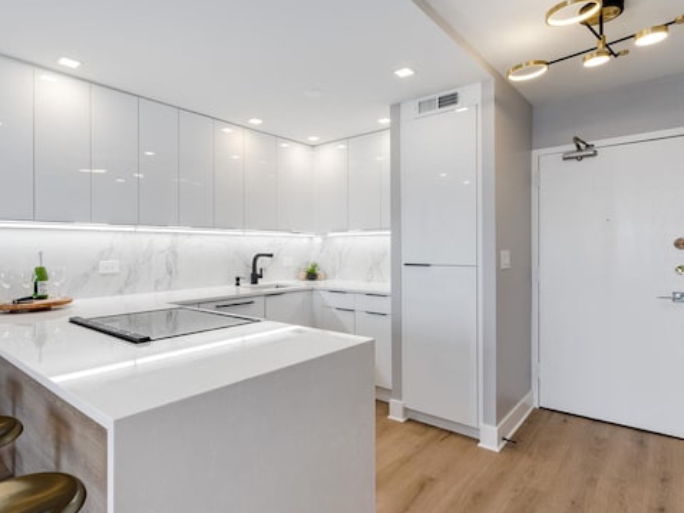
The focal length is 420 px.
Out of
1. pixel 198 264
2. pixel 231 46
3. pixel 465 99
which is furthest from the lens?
pixel 198 264

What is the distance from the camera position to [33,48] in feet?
7.29

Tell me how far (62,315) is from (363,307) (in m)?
2.14

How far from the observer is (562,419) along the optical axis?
3.18 meters

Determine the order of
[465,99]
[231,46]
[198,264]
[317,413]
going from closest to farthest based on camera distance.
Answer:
[317,413] < [231,46] < [465,99] < [198,264]

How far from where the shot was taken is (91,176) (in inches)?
105

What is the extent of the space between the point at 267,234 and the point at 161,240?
1098 mm

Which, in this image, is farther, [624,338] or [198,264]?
[198,264]

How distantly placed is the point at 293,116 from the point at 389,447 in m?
2.60

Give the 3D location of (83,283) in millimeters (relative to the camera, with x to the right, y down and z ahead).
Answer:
(-1837, 190, 2915)

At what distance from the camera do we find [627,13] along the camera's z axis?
2166mm

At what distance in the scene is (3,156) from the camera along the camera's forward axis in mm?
2292

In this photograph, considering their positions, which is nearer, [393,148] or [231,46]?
[231,46]

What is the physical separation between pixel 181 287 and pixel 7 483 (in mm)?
2441

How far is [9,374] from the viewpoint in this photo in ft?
7.44

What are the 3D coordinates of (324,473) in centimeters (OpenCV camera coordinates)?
(-6, 73, 140)

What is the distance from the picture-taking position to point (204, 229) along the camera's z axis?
135 inches

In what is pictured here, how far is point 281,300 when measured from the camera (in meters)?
3.57

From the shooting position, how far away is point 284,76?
8.75ft

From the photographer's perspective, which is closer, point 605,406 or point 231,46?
point 231,46

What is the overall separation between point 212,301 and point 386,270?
5.78 ft

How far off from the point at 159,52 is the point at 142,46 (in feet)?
0.30

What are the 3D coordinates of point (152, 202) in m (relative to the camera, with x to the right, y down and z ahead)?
(-1.37, -0.39, 2.97)
